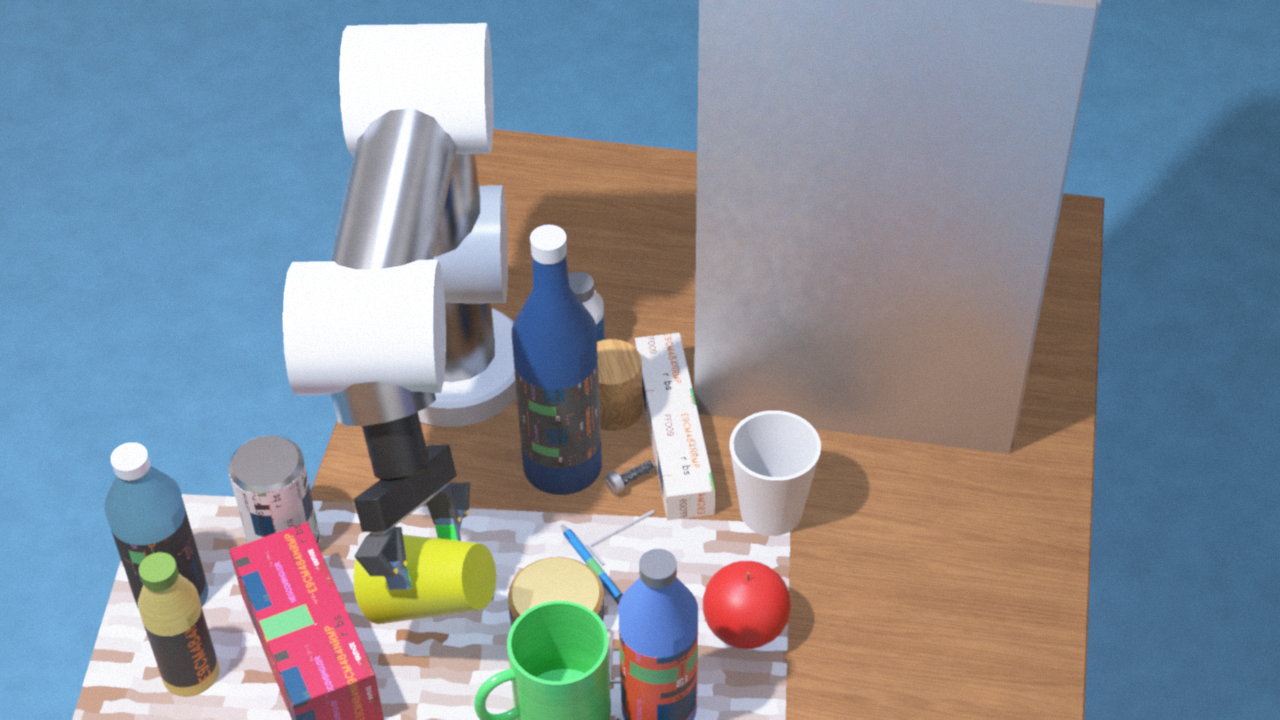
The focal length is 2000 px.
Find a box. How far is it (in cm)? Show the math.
Position in the image: (305, 628)
Endpoints: (264, 651), (349, 617)
Size in the image = √((349 − 264)² + (651 − 617)²) = 92 px
Actual size ≈ 7.6 cm
Distance from the camera = focal length × actual size / size in the image = 2000 × 7.6 / 92 = 165.2 cm
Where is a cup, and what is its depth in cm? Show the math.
Position in the image: (775, 457)
Endpoints: (775, 411), (775, 535)
Size in the image = 535 − 411 = 124 px
Actual size ≈ 11.5 cm
Distance from the camera = focal length × actual size / size in the image = 2000 × 11.5 / 124 = 185.5 cm
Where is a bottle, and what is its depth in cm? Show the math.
Position in the image: (658, 643)
Endpoints: (619, 634), (697, 634)
Size in the image = 697 − 619 = 78 px
Actual size ≈ 6.3 cm
Distance from the camera = focal length × actual size / size in the image = 2000 × 6.3 / 78 = 161.5 cm
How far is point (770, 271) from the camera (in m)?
1.794
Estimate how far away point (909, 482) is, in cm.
189.4
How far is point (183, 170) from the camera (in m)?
3.310
